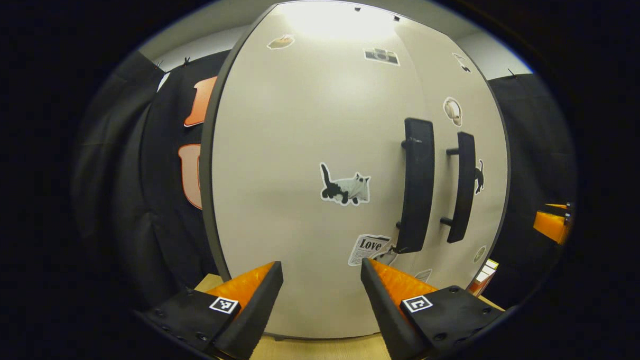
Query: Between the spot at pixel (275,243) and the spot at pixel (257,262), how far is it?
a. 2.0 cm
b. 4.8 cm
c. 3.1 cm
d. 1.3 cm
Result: b
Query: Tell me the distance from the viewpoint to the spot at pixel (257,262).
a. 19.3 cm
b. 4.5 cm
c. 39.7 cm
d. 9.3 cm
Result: a
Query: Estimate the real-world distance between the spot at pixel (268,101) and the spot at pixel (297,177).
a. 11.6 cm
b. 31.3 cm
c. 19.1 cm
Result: a
